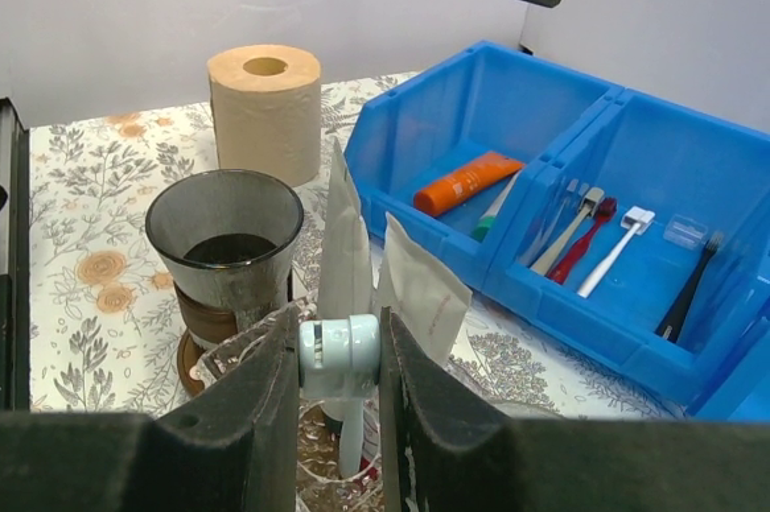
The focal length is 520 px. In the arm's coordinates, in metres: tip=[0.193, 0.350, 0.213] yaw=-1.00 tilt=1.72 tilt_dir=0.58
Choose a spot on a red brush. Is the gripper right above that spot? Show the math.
Red brush: at (606, 207)
Spot straight below the gripper: (333, 473)
Offset right in the picture ≈ 0.256 m
Offset up in the picture ≈ 0.305 m
Picture right, in the arm's axes = (cos(yaw), sin(yaw)) = (cos(-1.00), sin(-1.00)) = (0.540, -0.841)
Picture up, in the arm's axes = (-sin(yaw), cos(yaw)) = (0.841, 0.540)
Move = offset right * picture right + offset up * picture up = 0.256 * (0.540, -0.841) + 0.305 * (0.841, 0.540) = (0.395, -0.051) m
Goal = tip + move = (0.193, 0.350) + (0.395, -0.051) = (0.588, 0.299) m
Length of the move = sqrt(0.395^2 + (-0.051)^2) = 0.398 m
Lined up (within 0.02 m)? 0.398 >= 0.02, so no
